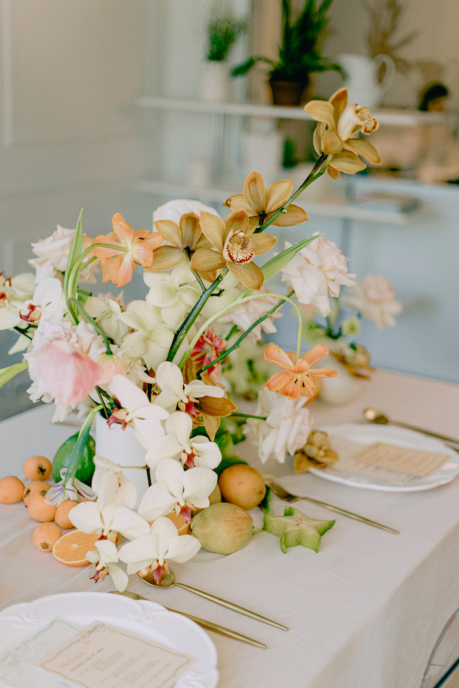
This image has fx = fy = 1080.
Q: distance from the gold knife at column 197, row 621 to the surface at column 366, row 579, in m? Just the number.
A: 0.22
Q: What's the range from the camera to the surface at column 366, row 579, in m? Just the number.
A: 1.29
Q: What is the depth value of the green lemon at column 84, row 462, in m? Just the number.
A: 1.42
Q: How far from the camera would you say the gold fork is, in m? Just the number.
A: 1.44
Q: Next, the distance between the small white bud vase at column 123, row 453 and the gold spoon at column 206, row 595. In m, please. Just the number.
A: 0.21
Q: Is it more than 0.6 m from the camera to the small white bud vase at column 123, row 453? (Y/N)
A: Y
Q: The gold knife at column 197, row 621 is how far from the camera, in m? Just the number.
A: 1.19
